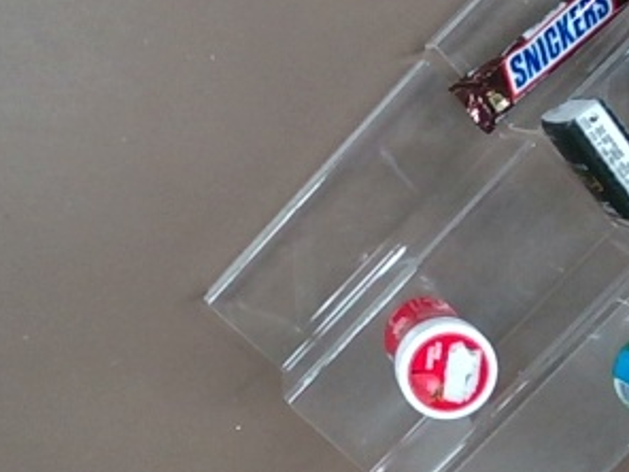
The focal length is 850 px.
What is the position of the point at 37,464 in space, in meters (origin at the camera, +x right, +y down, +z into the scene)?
(-0.209, 0.173, 0.631)

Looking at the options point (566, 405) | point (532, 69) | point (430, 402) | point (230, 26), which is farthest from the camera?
point (230, 26)

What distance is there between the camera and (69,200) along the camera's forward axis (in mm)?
605

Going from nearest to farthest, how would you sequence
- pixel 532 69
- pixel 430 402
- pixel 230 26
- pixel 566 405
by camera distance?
pixel 430 402, pixel 532 69, pixel 566 405, pixel 230 26

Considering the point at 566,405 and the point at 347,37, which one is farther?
the point at 347,37

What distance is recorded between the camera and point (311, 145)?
59.8cm

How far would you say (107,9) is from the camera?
0.586 meters

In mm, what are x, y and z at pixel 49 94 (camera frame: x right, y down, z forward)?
(-186, -99, 595)

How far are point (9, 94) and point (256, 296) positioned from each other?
8.84 inches

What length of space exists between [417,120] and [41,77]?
265 millimetres

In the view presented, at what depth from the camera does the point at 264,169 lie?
1.971 feet

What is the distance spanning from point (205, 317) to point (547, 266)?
0.249 metres

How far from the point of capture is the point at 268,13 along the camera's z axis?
58.5cm

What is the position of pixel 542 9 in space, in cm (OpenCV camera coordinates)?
(15.5, -15.4, 58.0)

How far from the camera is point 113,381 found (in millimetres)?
622

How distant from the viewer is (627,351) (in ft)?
1.473

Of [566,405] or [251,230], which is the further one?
[251,230]

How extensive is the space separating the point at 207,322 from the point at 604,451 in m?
0.285

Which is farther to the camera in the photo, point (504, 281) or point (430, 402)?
point (504, 281)

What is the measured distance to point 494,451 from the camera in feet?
1.779

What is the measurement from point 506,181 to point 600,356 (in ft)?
0.451

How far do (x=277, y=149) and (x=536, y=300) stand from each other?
21.5 cm

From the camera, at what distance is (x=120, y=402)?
623 millimetres
